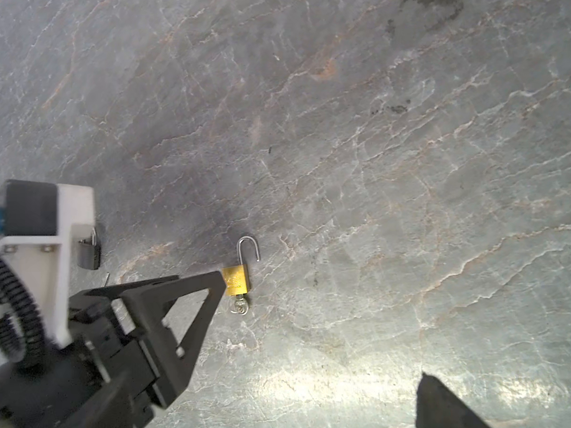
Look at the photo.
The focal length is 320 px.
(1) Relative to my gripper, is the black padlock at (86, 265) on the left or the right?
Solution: Left
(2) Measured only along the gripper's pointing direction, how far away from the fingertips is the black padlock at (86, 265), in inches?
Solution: 10.4 in
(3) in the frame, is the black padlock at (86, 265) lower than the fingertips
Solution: No
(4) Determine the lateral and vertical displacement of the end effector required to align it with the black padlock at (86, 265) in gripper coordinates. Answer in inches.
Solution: Left by 9.0 in, down by 5.7 in
